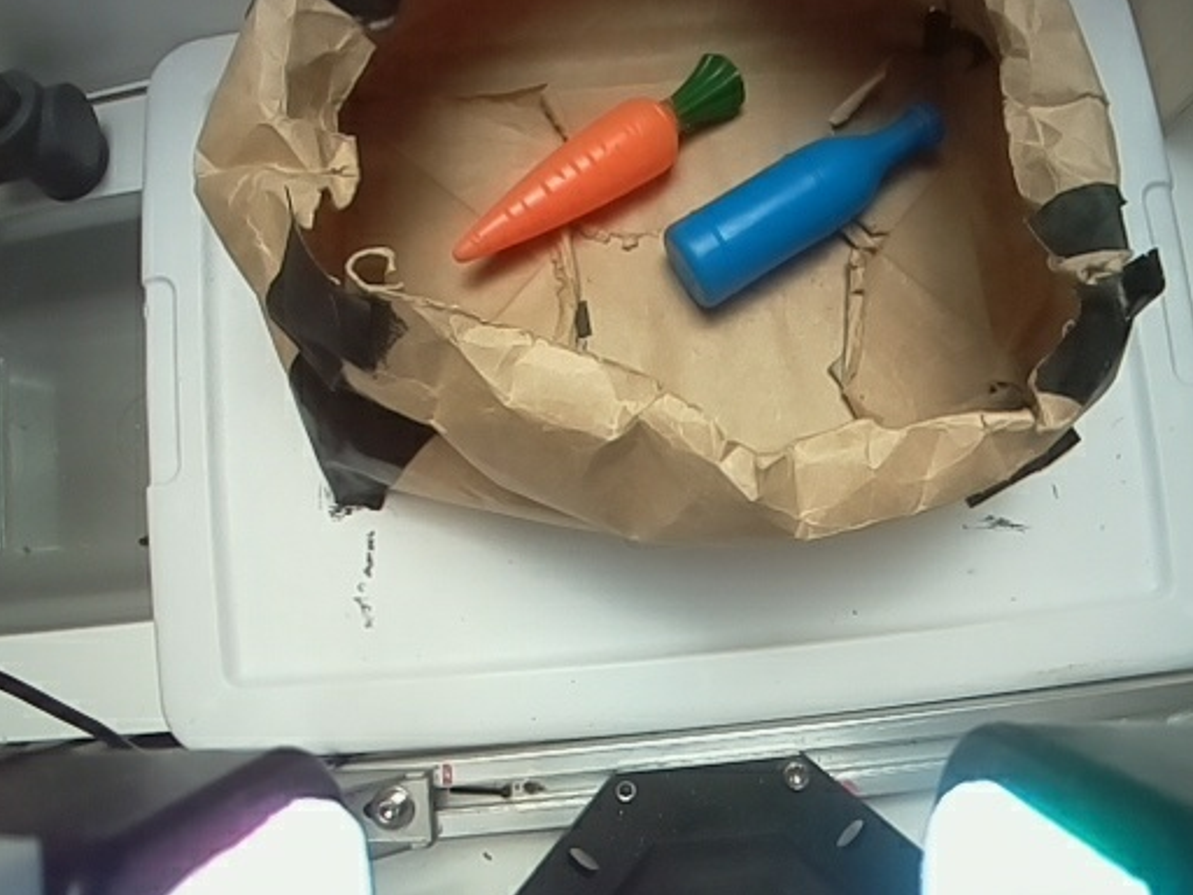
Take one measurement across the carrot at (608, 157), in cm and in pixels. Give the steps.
Actual size ~ 12.8 cm
Edge pixels: (457, 243), (740, 82)
Apparent size = sqrt((740 - 457)**2 + (243 - 82)**2) = 326 px
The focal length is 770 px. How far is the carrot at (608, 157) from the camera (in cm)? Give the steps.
Distance = focal length * actual size / apparent size = 770 * 12.8 / 326 = 30.2 cm
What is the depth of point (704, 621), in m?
0.291
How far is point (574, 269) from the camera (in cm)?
29.7
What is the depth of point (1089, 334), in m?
0.189
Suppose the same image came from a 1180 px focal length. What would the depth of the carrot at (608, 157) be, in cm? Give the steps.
Distance = focal length * actual size / apparent size = 1180 * 12.8 / 326 = 46.3 cm
